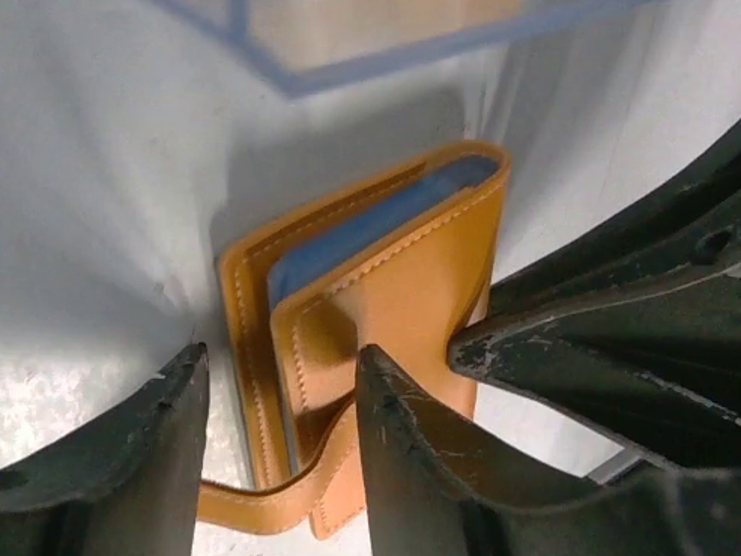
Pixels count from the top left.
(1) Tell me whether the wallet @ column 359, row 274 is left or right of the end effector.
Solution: Going by the photo, right.
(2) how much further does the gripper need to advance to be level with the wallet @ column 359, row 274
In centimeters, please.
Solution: The wallet @ column 359, row 274 is 1.1 centimeters ahead.
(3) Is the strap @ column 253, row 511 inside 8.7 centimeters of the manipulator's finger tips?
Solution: yep
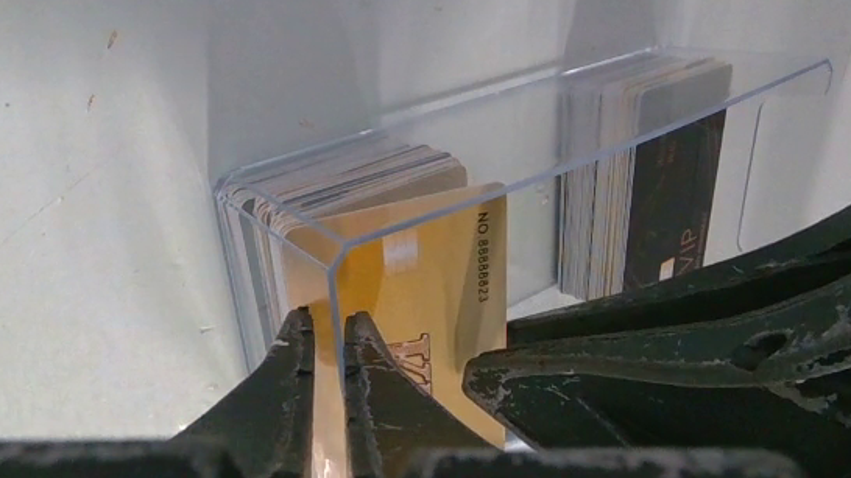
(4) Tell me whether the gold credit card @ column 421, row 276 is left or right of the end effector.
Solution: Going by the photo, right.
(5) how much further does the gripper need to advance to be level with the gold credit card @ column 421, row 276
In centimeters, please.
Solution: The gold credit card @ column 421, row 276 is 1.3 centimeters ahead.
